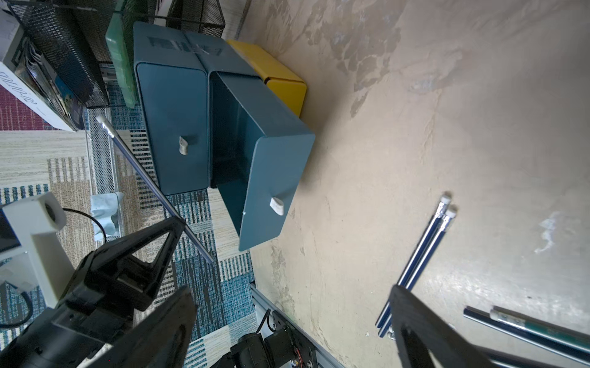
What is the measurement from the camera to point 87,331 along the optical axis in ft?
0.60

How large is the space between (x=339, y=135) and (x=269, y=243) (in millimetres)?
381

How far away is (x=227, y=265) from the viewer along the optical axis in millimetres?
765

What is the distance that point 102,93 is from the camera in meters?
0.52

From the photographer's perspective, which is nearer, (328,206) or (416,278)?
(416,278)

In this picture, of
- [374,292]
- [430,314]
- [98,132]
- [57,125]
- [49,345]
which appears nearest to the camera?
[430,314]

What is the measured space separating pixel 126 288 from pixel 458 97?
33.2cm

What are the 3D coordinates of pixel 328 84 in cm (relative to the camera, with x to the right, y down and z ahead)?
(5.3, -13.0, 29.4)

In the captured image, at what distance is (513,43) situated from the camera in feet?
0.46

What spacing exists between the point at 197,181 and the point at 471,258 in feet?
1.18

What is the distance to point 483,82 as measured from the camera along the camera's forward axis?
0.512ft

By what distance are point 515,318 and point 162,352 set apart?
23.6 centimetres

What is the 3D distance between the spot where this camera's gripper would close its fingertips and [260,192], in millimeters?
151

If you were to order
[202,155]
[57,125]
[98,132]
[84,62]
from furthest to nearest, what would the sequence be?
1. [98,132]
2. [57,125]
3. [84,62]
4. [202,155]

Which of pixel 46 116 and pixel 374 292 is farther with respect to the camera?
pixel 46 116

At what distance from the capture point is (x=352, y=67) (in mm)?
256

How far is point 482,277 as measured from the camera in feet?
0.57

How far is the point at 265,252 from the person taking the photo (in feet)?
1.98

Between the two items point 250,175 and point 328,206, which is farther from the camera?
point 328,206

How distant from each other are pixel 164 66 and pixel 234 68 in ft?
0.28

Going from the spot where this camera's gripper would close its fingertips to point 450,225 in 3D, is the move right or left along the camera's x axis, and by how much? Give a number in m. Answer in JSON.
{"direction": "right", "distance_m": 0.143}

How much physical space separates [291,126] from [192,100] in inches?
5.61

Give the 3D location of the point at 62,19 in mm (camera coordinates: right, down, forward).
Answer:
(-376, -250, 340)

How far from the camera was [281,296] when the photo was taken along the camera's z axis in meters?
0.55

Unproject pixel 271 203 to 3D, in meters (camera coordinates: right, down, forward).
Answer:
(-0.024, 0.024, 0.259)

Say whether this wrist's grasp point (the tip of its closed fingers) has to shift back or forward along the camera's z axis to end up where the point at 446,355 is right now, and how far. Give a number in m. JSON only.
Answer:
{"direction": "back", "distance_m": 0.031}

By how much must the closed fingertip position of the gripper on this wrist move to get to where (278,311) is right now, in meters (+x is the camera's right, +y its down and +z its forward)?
(-0.036, 0.286, 0.484)
